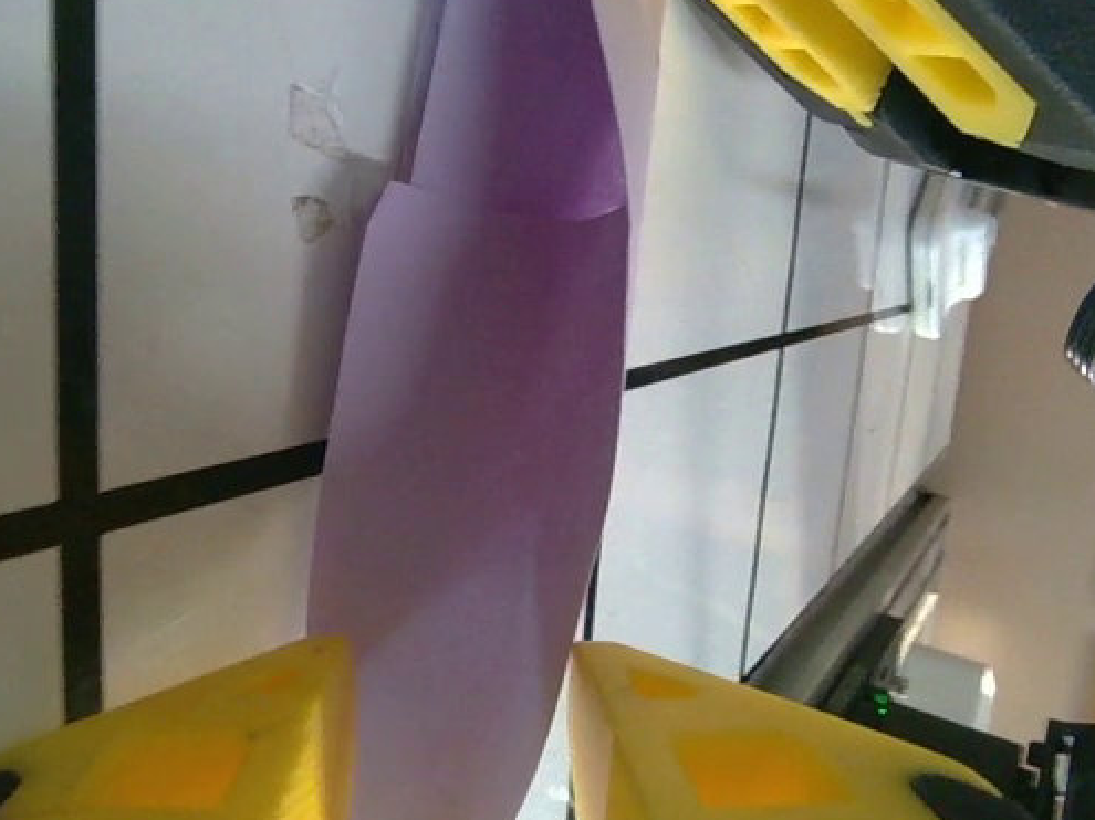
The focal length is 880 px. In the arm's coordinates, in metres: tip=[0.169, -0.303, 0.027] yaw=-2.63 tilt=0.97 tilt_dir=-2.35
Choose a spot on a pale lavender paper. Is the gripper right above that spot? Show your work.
Pale lavender paper: at (465, 485)
Spot straight below the gripper: (368, 643)
Error right in the picture ≈ 0.015 m
Error up in the picture ≈ 0.016 m
Picture right, in the arm's axes = (cos(yaw), sin(yaw)) = (cos(-2.63), sin(-2.63)) = (-0.872, -0.490)
Picture up, in the arm's axes = (-sin(yaw), cos(yaw)) = (0.490, -0.872)
Move = error right · picture right + error up · picture up = 0.015 · (-0.872, -0.490) + 0.016 · (0.490, -0.872) = (-0.005, -0.021) m
Target = tip + move = (0.169, -0.303) + (-0.005, -0.021) = (0.164, -0.324) m
Distance to move = √((-0.005)² + (-0.021)²) = 0.022 m
Lined up (within 0.02 m)? 0.022 ≥ 0.02, so no
